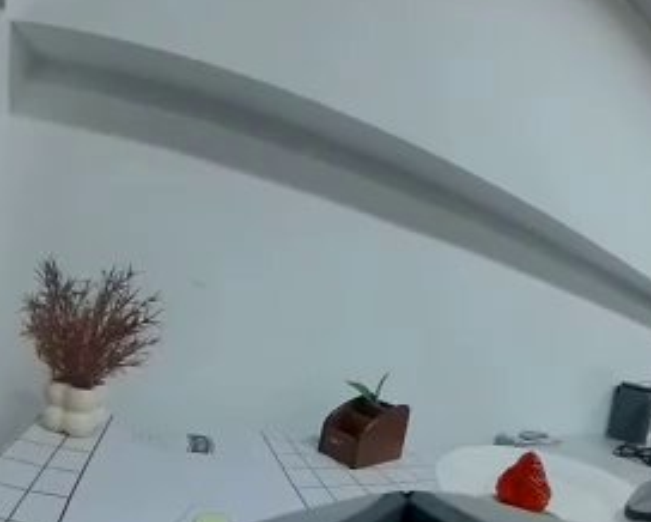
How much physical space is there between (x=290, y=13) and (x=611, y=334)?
1.672 m

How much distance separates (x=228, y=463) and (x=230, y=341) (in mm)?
334

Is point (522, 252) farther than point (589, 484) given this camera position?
Yes

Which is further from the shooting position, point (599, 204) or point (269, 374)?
point (599, 204)

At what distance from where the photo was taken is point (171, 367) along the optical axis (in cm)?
78.5

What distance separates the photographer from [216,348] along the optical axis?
2.688ft

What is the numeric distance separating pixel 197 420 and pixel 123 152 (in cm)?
62.7

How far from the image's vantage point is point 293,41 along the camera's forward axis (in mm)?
800

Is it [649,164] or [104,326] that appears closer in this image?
[104,326]

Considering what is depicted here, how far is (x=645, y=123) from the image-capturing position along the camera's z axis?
1.320m

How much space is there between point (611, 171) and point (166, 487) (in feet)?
5.422

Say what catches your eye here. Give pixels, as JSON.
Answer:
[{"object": "plate", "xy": [463, 472]}]

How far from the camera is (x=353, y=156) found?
0.975m

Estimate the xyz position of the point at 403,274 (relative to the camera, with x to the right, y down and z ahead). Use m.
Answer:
(0.211, 0.034, 0.978)

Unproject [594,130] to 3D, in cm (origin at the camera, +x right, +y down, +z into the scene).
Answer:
(100.2, -55.5, 113.9)

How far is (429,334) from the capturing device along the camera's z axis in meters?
0.980

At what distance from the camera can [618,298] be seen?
4.220ft

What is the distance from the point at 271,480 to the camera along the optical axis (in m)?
0.492
